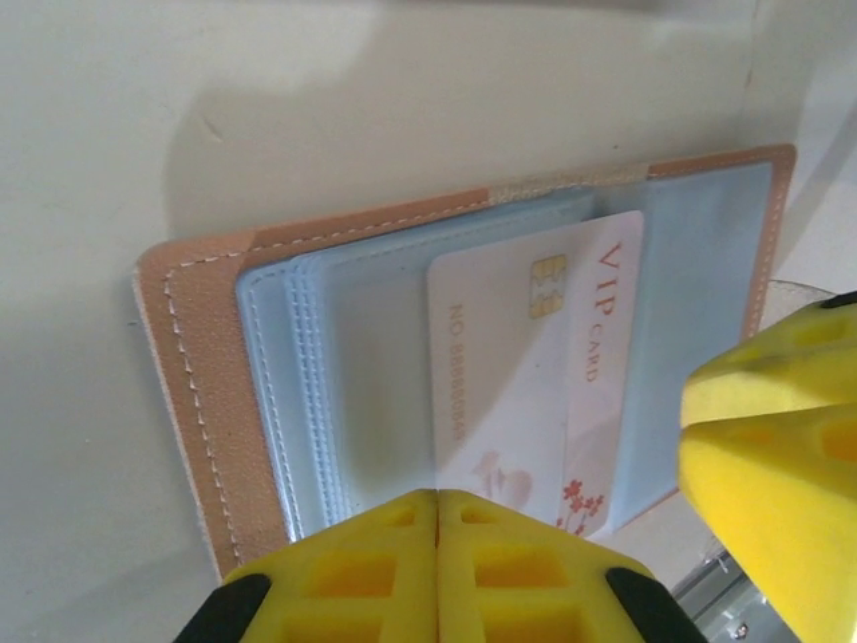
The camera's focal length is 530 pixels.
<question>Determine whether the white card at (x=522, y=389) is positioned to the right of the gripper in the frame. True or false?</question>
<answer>true</answer>
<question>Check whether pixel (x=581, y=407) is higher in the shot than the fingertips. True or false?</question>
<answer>true</answer>
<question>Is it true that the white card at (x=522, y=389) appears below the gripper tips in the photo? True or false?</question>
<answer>false</answer>
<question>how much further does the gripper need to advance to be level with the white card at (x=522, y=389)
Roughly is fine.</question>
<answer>2 cm</answer>
